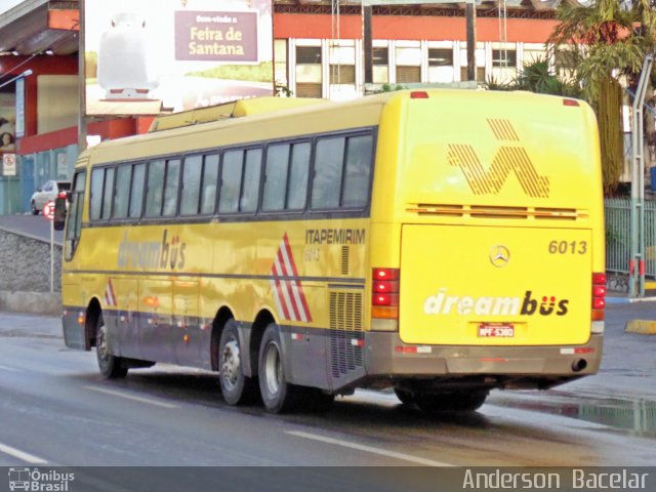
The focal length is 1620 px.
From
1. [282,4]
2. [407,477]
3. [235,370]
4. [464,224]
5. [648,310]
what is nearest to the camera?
[407,477]

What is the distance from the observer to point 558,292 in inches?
606

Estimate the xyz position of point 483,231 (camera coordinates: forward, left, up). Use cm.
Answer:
(1512, -145, 14)

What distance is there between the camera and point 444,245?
1493 cm

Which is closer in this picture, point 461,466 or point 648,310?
point 461,466

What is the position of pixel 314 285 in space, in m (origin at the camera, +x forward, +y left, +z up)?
(15.99, 0.14, -0.39)

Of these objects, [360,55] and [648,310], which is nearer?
[648,310]

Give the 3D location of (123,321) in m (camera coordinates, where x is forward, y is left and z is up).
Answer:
(21.23, 2.69, -0.99)

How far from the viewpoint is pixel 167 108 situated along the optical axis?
200 feet

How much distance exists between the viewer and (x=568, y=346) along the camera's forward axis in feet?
50.3

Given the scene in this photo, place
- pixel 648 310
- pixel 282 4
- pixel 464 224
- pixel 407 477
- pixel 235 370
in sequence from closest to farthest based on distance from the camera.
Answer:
pixel 407 477, pixel 464 224, pixel 235 370, pixel 648 310, pixel 282 4

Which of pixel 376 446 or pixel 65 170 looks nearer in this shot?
pixel 376 446

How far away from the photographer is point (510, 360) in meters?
15.0

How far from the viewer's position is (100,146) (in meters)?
22.5

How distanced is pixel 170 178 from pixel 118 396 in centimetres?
281

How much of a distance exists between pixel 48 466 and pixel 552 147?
5.96 meters

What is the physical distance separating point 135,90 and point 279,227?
44.1 m

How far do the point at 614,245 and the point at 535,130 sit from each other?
74.6 feet

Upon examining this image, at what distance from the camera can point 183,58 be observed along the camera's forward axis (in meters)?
61.0

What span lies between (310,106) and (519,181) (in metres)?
2.56

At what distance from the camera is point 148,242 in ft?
67.1

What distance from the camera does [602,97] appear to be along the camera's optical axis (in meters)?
38.5

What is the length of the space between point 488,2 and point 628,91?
116ft
